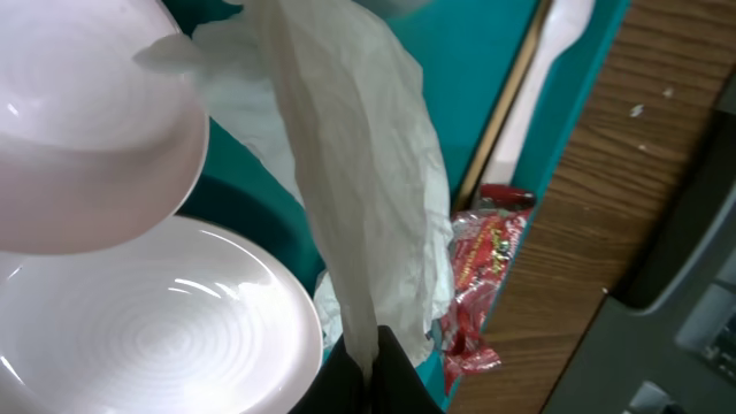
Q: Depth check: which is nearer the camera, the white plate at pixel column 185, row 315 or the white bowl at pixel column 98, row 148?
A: The white bowl.
